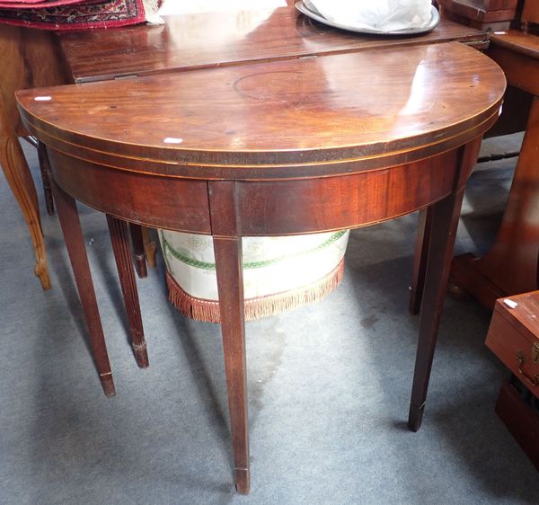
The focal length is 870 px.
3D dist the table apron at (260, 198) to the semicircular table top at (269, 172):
6 cm
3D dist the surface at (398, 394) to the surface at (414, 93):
90 cm
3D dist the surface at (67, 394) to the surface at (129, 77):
92 cm
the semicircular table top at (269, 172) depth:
155 cm
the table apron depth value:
159 cm
